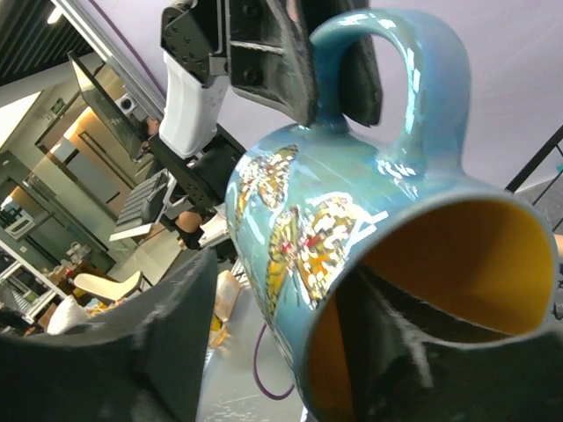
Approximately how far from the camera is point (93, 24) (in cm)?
80.5

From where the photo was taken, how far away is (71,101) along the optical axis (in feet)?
16.338

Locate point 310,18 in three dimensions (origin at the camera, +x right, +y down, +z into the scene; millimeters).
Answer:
(12, -78, 155)

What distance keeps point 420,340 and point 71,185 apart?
224.95 inches

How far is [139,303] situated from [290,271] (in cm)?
3.9

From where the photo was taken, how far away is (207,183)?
51.8cm

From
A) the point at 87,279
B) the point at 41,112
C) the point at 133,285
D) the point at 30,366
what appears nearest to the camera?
the point at 30,366

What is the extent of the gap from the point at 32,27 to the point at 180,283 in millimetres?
4701

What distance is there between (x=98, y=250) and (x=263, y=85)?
559.7 centimetres

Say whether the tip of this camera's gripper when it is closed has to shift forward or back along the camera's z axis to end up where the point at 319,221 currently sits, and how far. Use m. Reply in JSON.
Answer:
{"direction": "back", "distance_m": 0.050}

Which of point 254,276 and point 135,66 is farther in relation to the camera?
point 135,66

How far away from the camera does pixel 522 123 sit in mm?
691

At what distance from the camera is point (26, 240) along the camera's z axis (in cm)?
474.7

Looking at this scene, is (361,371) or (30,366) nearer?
(30,366)

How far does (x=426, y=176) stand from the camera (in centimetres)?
9.6

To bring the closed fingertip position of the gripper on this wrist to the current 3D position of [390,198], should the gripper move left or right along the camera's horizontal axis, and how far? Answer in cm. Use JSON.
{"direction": "right", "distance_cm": 2.9}

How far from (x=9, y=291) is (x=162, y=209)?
129.44 inches

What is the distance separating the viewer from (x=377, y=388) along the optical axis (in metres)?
0.083

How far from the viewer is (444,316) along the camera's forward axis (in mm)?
81

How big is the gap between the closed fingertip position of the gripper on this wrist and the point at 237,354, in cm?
78.8

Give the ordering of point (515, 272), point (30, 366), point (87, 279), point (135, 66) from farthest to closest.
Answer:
point (87, 279) → point (135, 66) → point (515, 272) → point (30, 366)

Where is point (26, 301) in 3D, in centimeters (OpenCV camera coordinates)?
(-226.4, 80.2, 333.2)

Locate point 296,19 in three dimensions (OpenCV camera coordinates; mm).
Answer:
(6, -73, 145)

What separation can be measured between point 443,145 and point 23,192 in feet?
18.812

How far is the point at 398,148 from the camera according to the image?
0.335 feet

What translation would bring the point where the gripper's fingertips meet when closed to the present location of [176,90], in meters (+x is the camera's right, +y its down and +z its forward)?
(-0.106, -0.142, 0.242)

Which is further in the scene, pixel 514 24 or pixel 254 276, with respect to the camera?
pixel 514 24
